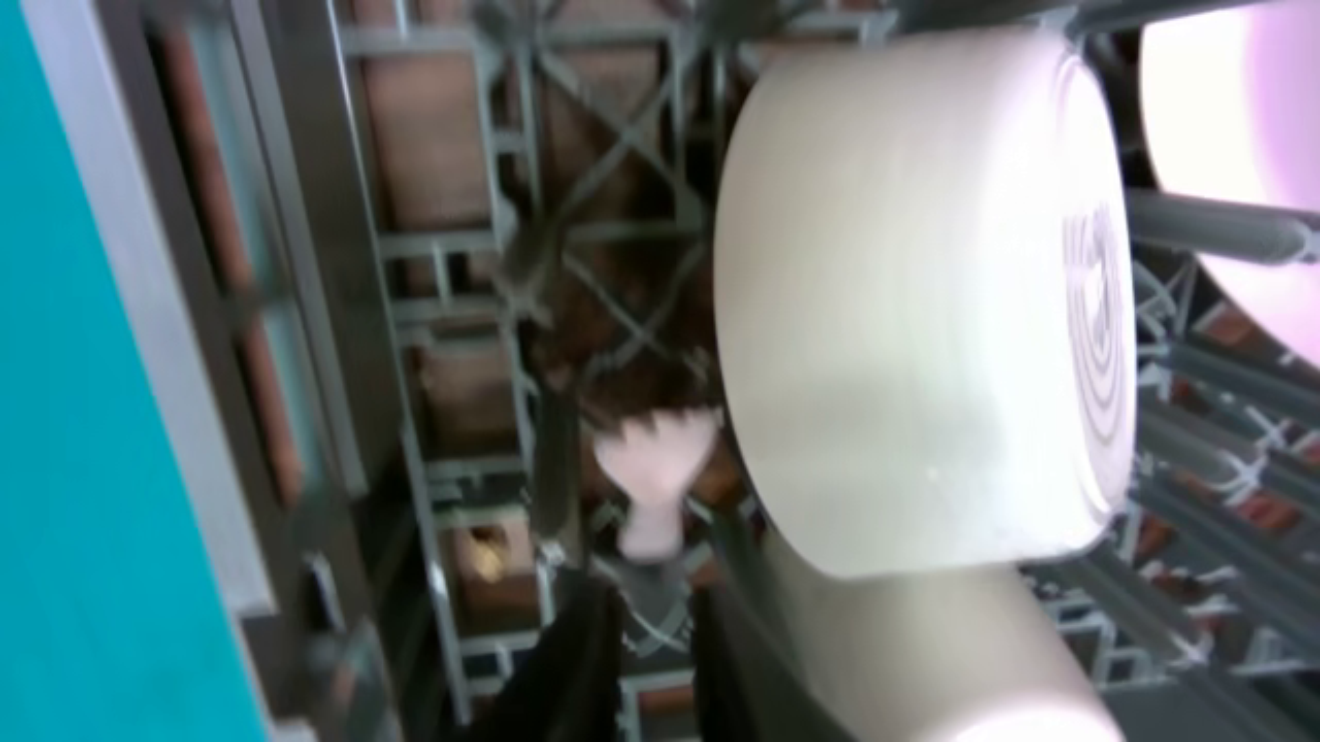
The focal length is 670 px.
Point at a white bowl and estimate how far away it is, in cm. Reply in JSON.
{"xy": [922, 268], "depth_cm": 10.2}
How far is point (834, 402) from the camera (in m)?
0.112
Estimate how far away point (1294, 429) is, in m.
0.246
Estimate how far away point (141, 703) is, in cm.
24.8
